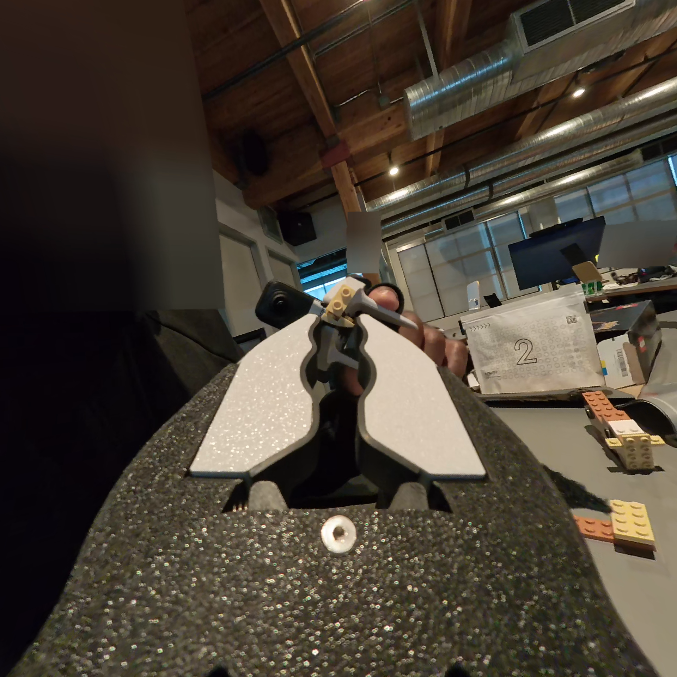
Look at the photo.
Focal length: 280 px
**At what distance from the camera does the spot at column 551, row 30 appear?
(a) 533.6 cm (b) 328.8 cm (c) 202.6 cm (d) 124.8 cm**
c

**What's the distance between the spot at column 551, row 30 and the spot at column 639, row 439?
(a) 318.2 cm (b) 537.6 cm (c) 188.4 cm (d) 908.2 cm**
a

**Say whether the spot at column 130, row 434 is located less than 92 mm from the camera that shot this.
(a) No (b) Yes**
a

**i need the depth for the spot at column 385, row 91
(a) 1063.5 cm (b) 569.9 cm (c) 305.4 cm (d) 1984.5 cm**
c

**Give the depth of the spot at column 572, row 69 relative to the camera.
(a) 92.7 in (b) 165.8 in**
a

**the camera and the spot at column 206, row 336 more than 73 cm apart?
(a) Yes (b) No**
b

